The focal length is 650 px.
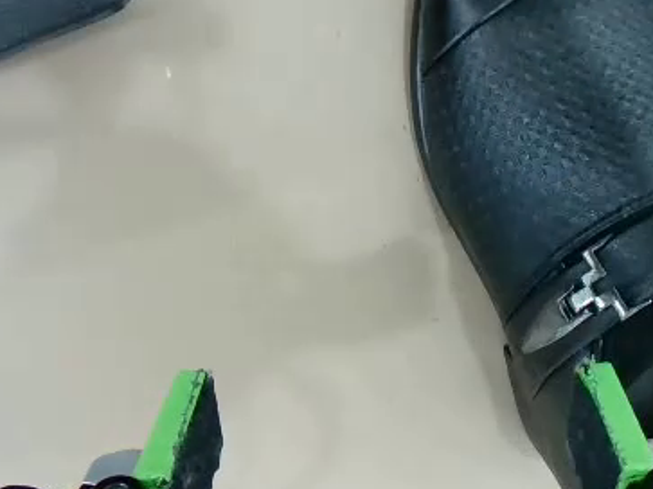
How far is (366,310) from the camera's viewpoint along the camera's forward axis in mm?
244

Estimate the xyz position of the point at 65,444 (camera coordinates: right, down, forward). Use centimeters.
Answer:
(-10.4, 8.0, 23.7)

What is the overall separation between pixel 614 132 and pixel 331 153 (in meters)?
0.096

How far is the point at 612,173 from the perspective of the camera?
0.580 ft

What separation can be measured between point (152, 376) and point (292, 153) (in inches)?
3.85

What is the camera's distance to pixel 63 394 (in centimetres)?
23.1

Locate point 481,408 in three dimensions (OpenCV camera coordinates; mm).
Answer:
(65, 71, 268)

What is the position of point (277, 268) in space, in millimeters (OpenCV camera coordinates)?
(-17, 9, 233)

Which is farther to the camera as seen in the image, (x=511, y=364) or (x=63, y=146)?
(x=511, y=364)

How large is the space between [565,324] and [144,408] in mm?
156

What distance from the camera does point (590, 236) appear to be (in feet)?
0.589

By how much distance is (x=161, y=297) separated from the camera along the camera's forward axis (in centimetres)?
22.7

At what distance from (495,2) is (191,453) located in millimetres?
156

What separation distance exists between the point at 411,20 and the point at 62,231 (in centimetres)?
14.2

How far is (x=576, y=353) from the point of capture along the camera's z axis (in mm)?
183

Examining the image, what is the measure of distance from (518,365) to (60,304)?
6.43 inches

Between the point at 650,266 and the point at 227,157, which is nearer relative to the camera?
the point at 650,266

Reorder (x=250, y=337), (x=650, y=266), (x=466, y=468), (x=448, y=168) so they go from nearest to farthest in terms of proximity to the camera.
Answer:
(x=650, y=266), (x=448, y=168), (x=250, y=337), (x=466, y=468)

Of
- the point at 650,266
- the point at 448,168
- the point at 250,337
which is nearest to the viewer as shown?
the point at 650,266

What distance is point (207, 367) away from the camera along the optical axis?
9.38 inches

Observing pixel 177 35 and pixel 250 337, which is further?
pixel 250 337

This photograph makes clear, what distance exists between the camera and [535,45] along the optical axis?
0.187 metres

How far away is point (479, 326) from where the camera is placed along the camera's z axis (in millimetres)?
256
